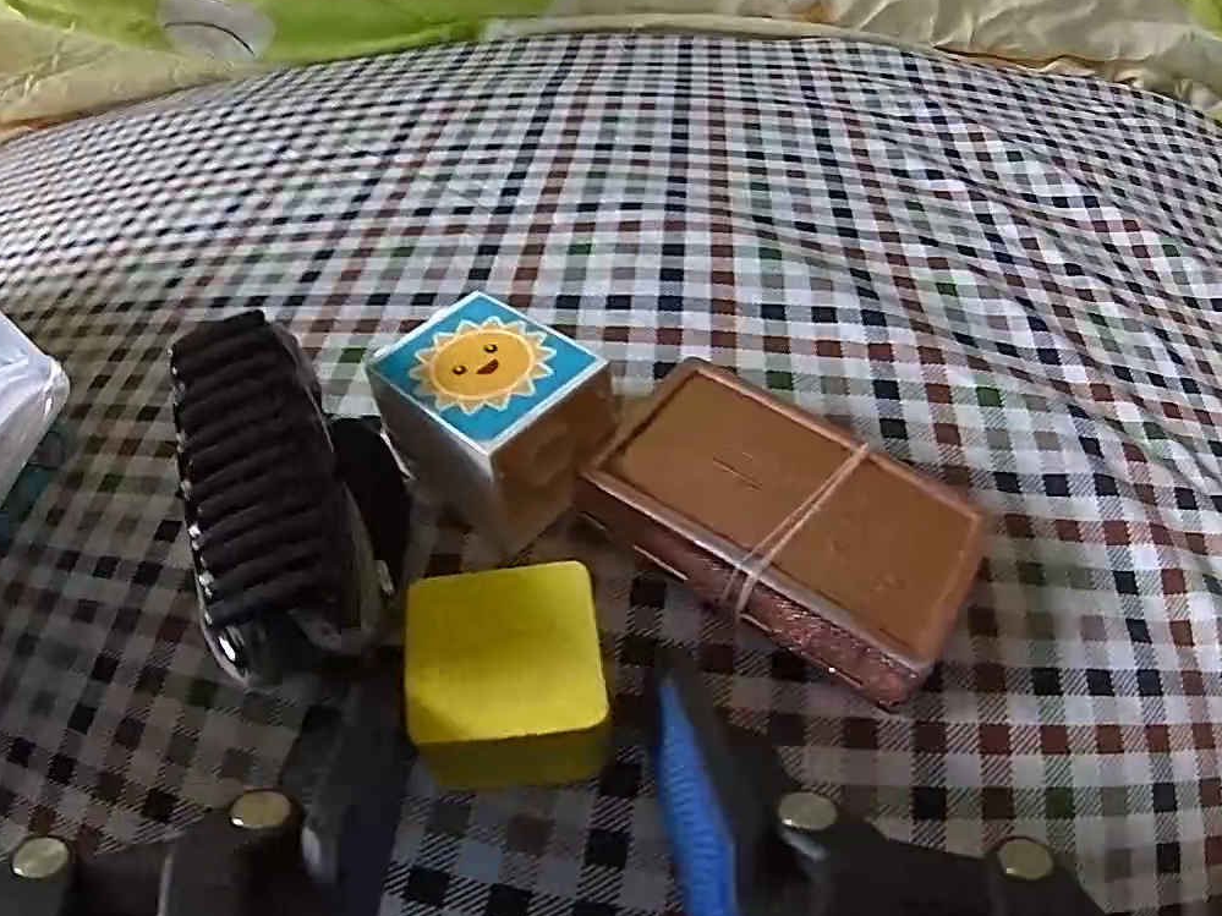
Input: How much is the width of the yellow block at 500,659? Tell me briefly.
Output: Best guess: 2.9 centimetres.
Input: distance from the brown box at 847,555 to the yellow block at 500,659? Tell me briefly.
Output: Roughly 6.1 centimetres.
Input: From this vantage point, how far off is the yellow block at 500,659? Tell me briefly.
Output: Looks like 10.8 centimetres.
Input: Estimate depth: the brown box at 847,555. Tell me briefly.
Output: I'd say 12.0 centimetres.
